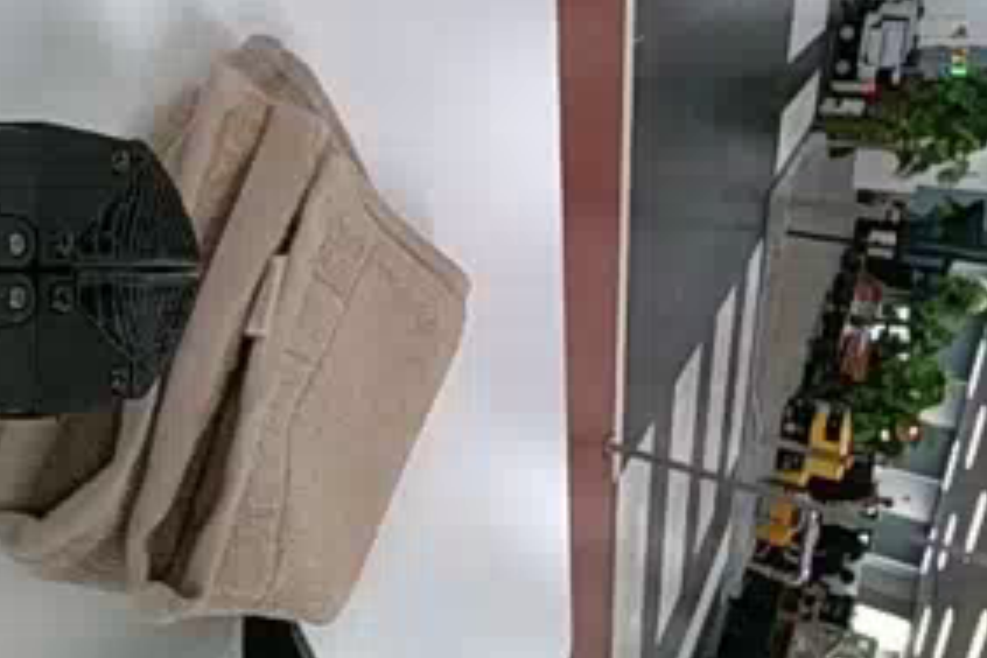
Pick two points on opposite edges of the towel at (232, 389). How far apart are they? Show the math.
Actual span: about 18.0 cm
Edge pixels: (86, 582), (378, 197)
Span in pixels = sqrt((378 - 86)^2 + (582 - 197)^2) = 483 px
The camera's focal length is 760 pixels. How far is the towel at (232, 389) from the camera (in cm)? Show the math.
Depth = focal length * actual span / span in pixels = 760 * 18.0 / 483 = 28.3 cm
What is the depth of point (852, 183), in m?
8.887
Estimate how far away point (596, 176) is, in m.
2.915
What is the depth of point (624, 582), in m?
4.110
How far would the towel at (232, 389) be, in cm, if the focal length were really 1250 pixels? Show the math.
Depth = focal length * actual span / span in pixels = 1250 * 18.0 / 483 = 46.6 cm
